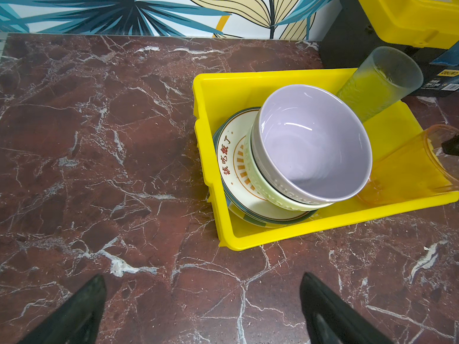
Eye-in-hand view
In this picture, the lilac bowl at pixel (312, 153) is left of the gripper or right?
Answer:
That's right.
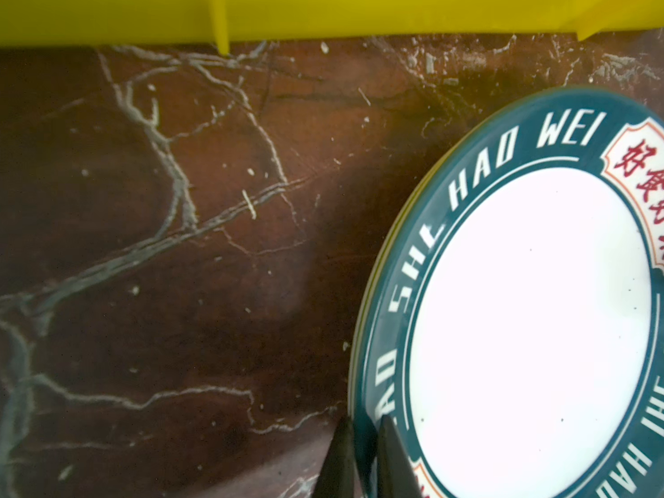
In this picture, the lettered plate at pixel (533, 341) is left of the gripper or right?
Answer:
That's right.
